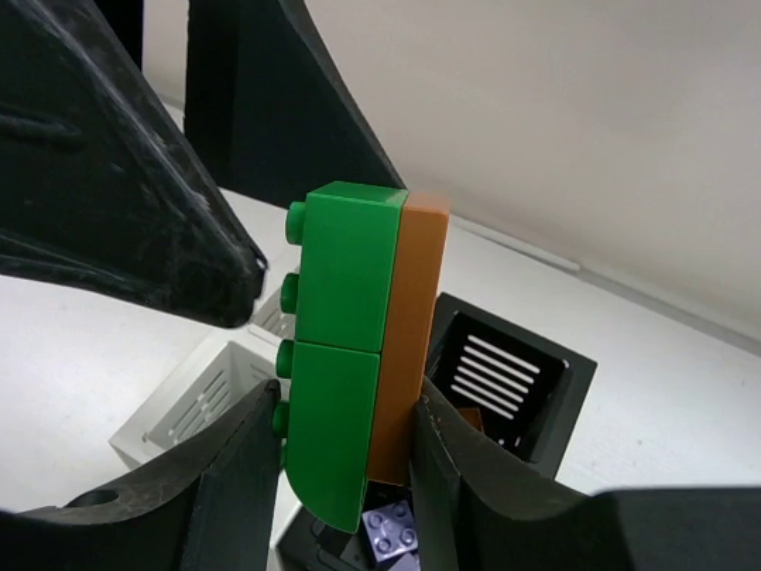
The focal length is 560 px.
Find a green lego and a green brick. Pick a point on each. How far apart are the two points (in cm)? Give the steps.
Green lego: at (345, 225), depth ~ 11.2 cm
Green brick: at (332, 380), depth ~ 12.4 cm
Gap in the image plane ~ 3.3 cm
Depth gap = 12.4 - 11.2 = 1.2 cm
Distance = sqrt(gap in the image plane**2 + depth gap**2) = sqrt(3.3**2 + 1.2**2) = 3.5 cm
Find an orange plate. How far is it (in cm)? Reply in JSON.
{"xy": [424, 215], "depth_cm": 10.9}
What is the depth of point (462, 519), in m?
0.067
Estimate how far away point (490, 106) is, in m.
0.513
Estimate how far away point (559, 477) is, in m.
0.429
